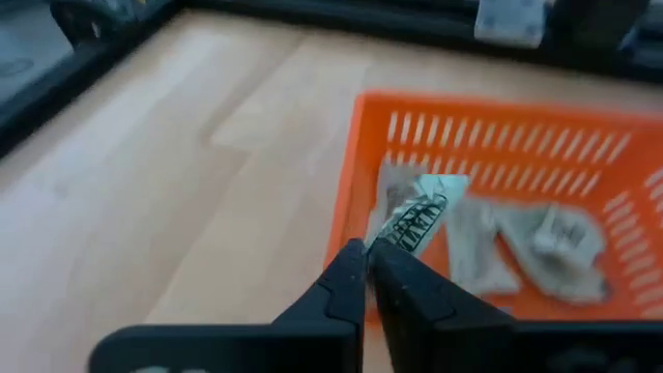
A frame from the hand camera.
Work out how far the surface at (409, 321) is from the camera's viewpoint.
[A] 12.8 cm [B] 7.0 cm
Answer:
[B]
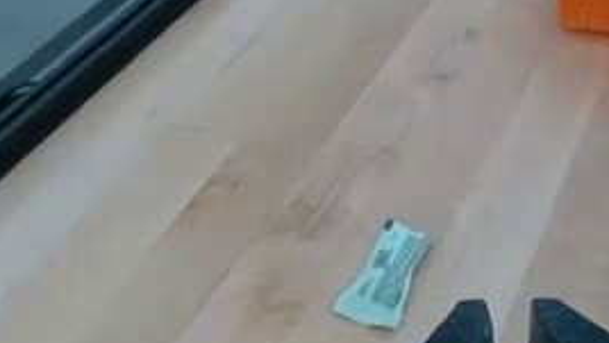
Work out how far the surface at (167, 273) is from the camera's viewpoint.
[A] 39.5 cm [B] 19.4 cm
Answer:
[A]
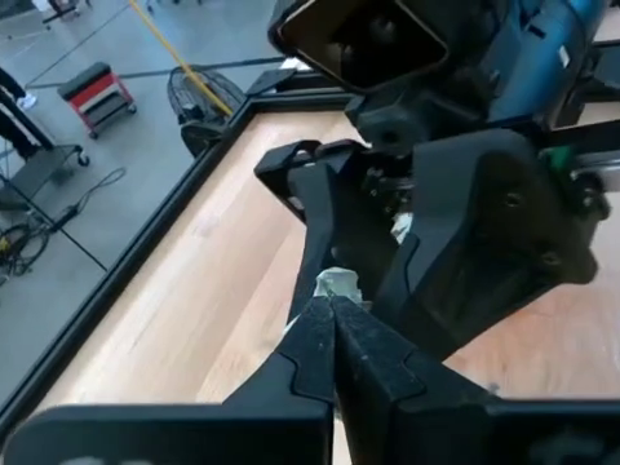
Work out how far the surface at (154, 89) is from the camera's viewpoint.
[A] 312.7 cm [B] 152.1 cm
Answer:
[A]
